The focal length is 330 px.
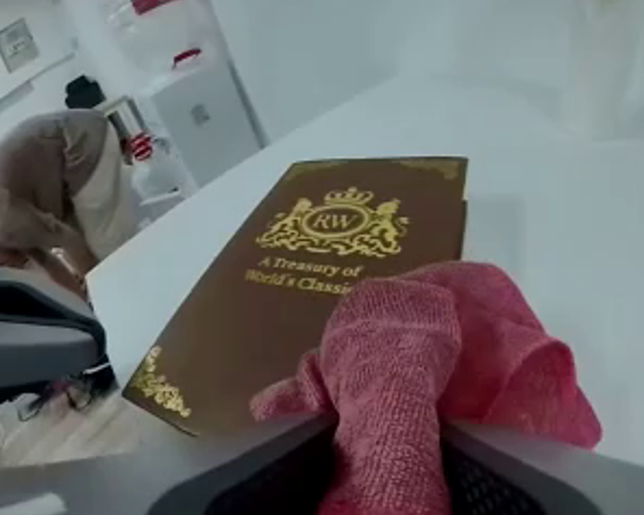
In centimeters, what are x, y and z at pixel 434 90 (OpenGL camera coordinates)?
(16.8, 26.5, -45.6)

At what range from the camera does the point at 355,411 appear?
8.6 cm

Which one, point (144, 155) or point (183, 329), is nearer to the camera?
point (183, 329)

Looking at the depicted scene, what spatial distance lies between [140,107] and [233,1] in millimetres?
527

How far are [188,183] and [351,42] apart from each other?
80.9 cm

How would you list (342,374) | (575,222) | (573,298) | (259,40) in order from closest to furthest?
(342,374), (573,298), (575,222), (259,40)

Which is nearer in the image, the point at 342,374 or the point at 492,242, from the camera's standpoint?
the point at 342,374

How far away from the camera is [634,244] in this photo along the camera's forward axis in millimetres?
165

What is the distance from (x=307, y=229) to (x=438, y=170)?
0.099m

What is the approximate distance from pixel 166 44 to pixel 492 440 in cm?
122.4

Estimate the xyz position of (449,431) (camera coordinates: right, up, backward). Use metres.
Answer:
(0.033, -0.047, -0.077)

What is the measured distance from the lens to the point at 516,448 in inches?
2.50

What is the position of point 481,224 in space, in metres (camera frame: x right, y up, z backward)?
(0.121, 0.025, -0.228)

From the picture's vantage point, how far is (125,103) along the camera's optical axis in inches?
101.12

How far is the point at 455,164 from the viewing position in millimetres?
213

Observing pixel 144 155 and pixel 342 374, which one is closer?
pixel 342 374

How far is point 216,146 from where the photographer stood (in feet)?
3.618

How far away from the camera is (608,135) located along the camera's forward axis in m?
0.246

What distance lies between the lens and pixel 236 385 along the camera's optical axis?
14.3cm

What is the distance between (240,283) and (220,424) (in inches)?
3.18

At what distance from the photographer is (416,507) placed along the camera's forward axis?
0.060m

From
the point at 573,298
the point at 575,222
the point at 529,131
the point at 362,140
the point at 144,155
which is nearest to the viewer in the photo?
the point at 573,298

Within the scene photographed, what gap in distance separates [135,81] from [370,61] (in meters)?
0.877
